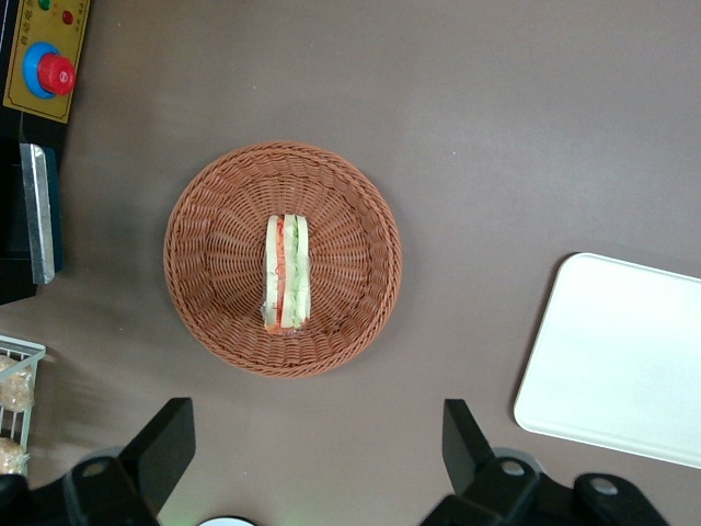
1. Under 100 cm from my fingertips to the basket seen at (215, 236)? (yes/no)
yes
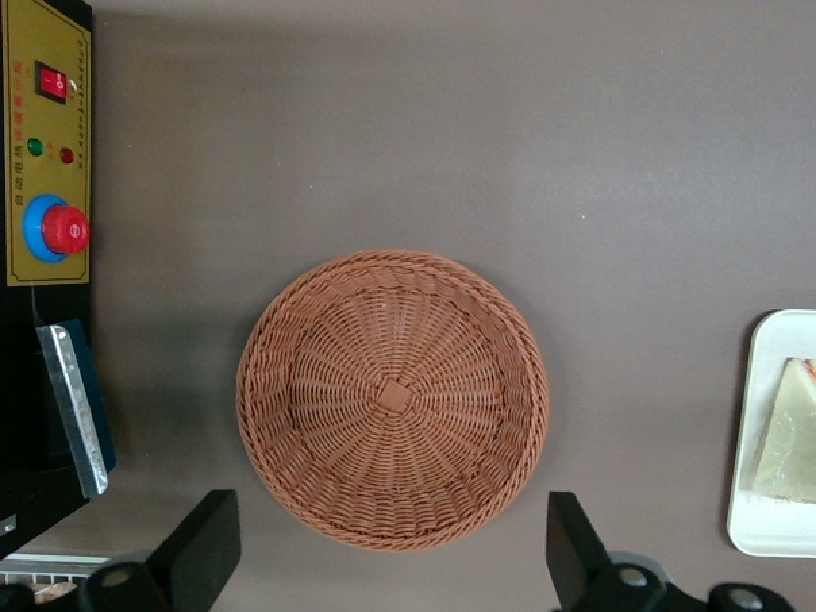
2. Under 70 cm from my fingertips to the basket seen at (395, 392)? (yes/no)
yes
